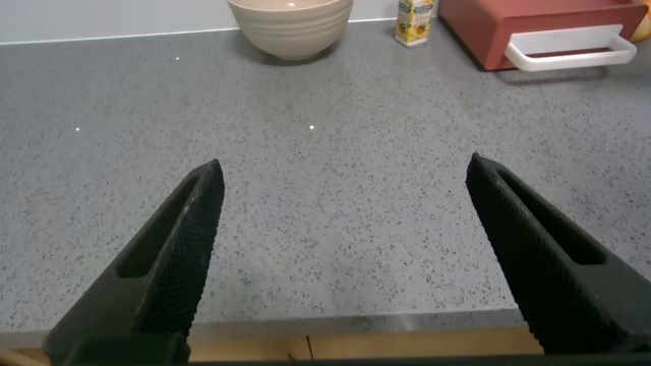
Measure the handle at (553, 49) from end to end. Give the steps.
Real size ≈ 15.7 cm
Edge pixels: (505, 54), (629, 43)
Size in pixels = √((629 − 505)² + (54 − 43)²) = 124 px
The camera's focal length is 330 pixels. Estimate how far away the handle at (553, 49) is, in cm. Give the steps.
Depth = focal length × real size ÷ size in pixels = 330 × 15.7 ÷ 124 = 41.8 cm
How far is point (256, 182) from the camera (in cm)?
35.5
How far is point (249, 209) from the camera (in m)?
0.33
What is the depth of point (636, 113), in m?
0.40
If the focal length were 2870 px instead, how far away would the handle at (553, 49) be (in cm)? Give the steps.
Depth = focal length × real size ÷ size in pixels = 2870 × 15.7 ÷ 124 = 363.4 cm
